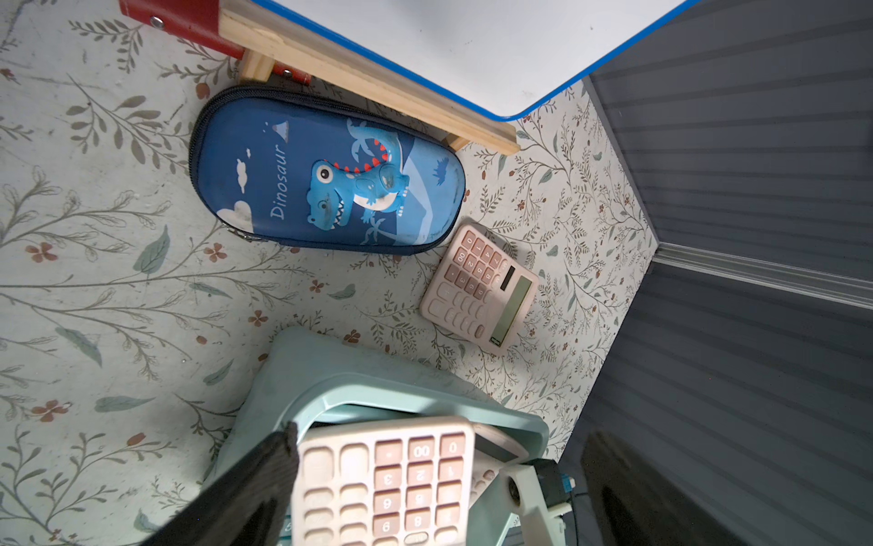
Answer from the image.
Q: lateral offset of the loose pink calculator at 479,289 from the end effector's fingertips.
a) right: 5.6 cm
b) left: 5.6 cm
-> a) right: 5.6 cm
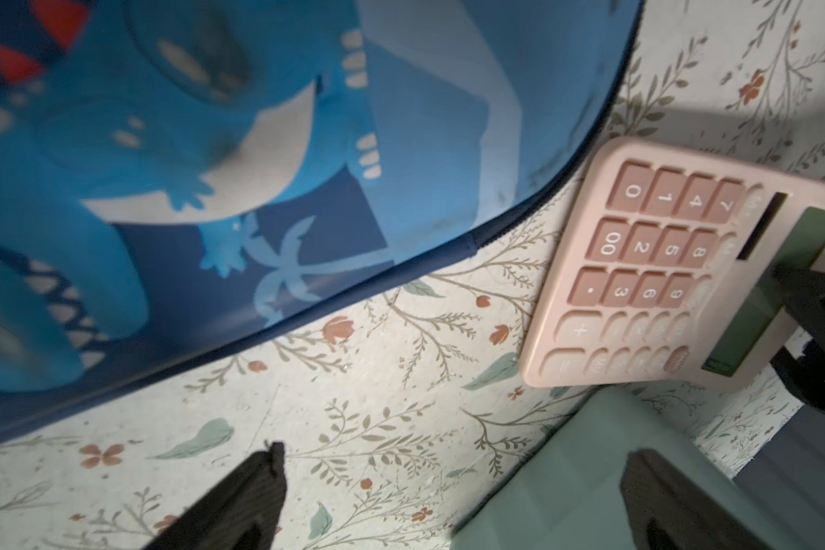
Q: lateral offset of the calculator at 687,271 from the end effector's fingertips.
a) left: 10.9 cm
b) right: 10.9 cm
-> b) right: 10.9 cm
